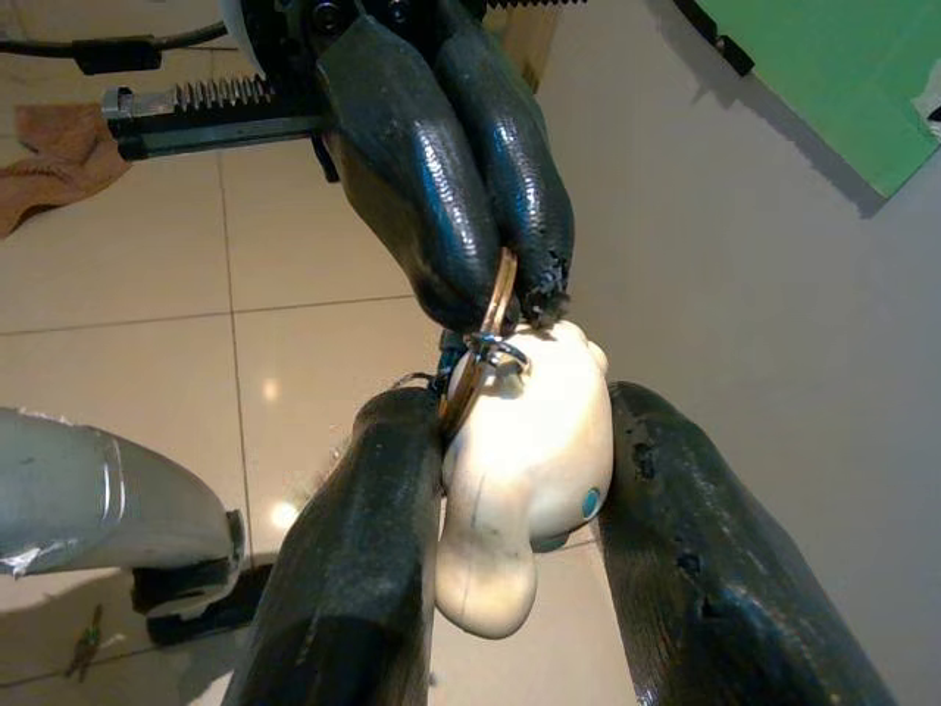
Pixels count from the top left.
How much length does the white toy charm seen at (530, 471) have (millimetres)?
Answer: 43
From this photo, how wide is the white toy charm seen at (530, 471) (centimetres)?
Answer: 2.1
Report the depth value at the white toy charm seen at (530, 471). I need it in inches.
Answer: 2.9
